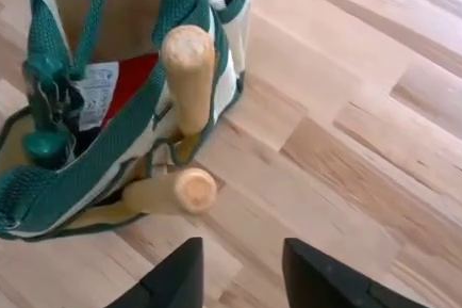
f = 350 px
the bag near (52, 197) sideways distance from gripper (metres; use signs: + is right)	-0.08
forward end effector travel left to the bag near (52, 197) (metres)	0.03
